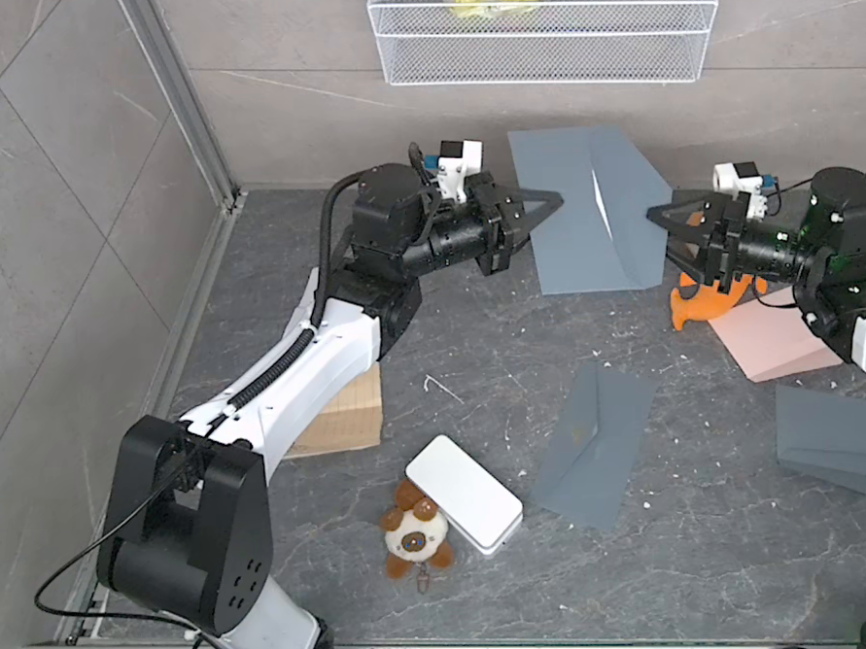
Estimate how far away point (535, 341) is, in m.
1.04
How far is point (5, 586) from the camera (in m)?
0.77
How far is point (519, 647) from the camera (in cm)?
79.5
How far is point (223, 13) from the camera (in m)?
1.02
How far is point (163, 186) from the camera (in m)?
1.08
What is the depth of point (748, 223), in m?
0.73
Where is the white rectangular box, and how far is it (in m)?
(474, 501), 0.834 m
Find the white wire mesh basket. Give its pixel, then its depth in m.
(451, 18), 0.910 m
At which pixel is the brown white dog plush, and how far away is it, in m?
(417, 529), 0.827 m
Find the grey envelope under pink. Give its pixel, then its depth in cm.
(586, 470), 90.6 cm
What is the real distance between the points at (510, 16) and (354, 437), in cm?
57.9
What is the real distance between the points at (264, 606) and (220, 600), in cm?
12.9
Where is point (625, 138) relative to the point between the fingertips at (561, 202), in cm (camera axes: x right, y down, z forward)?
7.6, -7.6, 4.8
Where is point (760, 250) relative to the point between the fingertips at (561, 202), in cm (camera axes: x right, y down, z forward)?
19.9, 5.1, -4.7
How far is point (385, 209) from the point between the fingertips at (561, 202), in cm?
21.8
